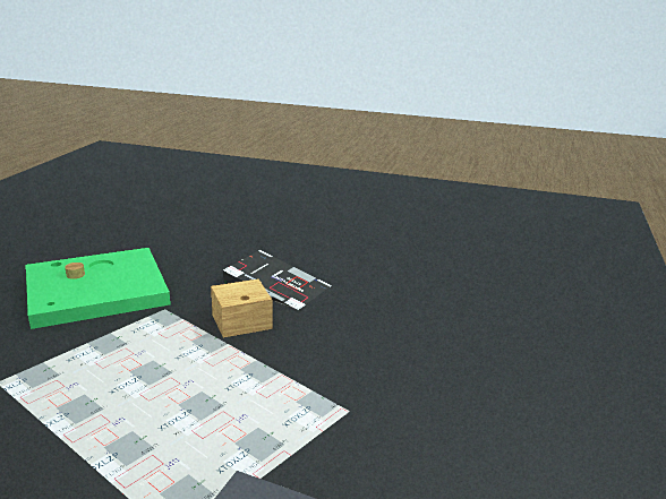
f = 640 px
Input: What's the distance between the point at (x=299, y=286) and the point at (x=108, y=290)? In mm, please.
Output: 245
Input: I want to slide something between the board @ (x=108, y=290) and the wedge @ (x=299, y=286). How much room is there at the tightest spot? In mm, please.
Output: 78
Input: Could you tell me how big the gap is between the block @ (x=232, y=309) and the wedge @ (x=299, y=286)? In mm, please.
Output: 23
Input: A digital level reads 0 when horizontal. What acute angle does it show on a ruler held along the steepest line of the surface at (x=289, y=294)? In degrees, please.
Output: 10
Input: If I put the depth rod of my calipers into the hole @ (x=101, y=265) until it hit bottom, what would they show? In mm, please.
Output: 5
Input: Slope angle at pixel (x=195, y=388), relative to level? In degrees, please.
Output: 0
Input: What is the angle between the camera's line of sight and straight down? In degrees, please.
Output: 66
